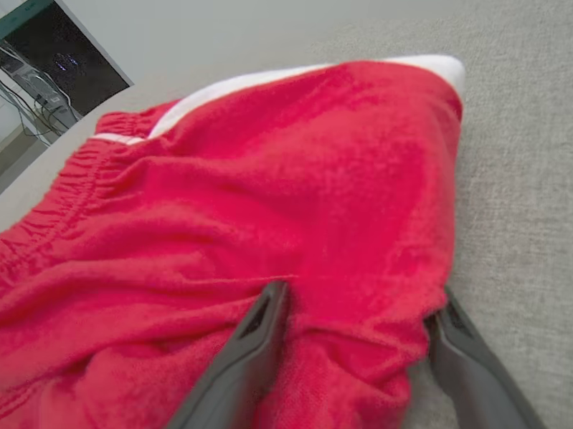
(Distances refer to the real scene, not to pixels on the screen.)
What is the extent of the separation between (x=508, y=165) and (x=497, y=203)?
0.053 ft

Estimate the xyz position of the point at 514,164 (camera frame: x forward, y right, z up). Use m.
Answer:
(0.100, 0.069, 0.016)

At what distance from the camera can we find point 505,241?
0.085 meters

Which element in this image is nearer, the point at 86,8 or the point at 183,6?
the point at 183,6

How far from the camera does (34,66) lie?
1378 mm

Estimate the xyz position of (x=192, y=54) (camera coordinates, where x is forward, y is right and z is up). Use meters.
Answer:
(0.791, -0.181, 0.316)

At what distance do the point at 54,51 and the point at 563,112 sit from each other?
168.4 centimetres

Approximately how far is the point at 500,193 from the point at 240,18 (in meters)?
0.680

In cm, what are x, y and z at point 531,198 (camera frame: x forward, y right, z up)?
(8.9, 6.8, 0.5)

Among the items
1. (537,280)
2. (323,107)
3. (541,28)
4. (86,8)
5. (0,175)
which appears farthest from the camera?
(0,175)

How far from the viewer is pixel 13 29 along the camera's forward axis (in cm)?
134.4

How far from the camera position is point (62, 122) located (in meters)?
1.532

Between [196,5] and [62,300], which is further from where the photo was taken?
[196,5]

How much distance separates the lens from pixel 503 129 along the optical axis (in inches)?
4.40

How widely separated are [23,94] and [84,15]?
80.6cm

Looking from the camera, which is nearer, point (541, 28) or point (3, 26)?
point (541, 28)

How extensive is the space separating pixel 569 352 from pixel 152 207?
0.129 m

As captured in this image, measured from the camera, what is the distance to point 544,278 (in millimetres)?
74

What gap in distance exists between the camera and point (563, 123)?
10.0 cm

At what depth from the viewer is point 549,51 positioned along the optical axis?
12.8 cm

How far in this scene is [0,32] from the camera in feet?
4.305

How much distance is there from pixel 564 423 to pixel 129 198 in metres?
0.141

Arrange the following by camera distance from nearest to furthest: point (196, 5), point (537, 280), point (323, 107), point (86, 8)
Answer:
point (537, 280) → point (323, 107) → point (196, 5) → point (86, 8)
